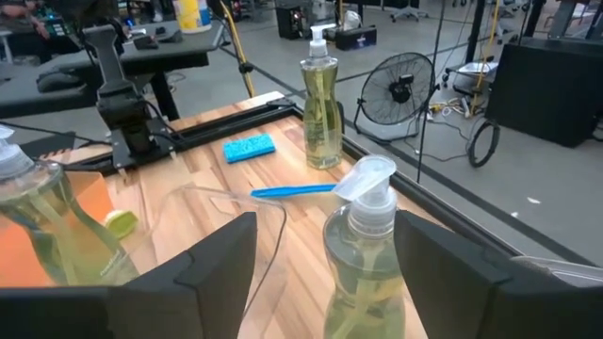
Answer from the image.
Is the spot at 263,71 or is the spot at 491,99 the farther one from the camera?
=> spot at 263,71
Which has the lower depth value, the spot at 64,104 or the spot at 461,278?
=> spot at 461,278
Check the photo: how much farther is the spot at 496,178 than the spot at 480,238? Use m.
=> 1.4
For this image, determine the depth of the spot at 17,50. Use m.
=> 3.3
